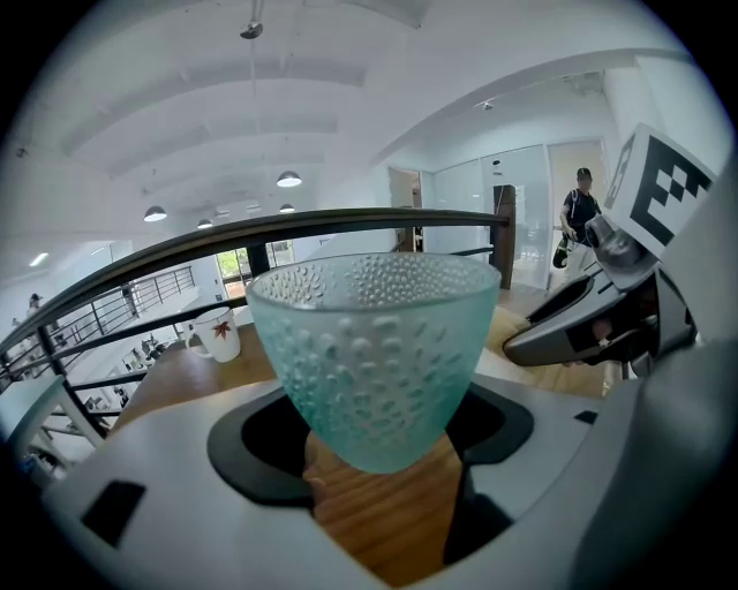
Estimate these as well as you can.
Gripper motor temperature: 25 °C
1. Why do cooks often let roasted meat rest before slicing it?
Resting helps the meat hold on to more of its juices when it is cut.
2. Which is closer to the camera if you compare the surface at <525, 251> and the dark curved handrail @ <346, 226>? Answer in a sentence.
The dark curved handrail @ <346, 226> is closer to the camera.
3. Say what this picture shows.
A gripper's jaws are around a pale green dimpled glass cup above a wooden surface, with a white mug nearby and a railing behind.
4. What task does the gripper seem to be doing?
Picking up or placing a cup
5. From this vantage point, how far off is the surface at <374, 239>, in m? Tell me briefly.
About 2.34 m.
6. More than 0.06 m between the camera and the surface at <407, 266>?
Yes.
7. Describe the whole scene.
A fisheye view shows a bright indoor space with white walls, hanging lamps and a dark railing overlooking a lower area. In front, a textured green glass cup sits between the jaws of a gripper, and a white mug with a red leaf design stands on a wooden surface. A person in dark clothes and a cap stands in the background on the right, near another device with a black and white square marker.
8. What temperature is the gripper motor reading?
The gripper motor is reading 25 °C.
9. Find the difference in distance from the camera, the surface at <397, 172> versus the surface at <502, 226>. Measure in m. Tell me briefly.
2.07 m farther.
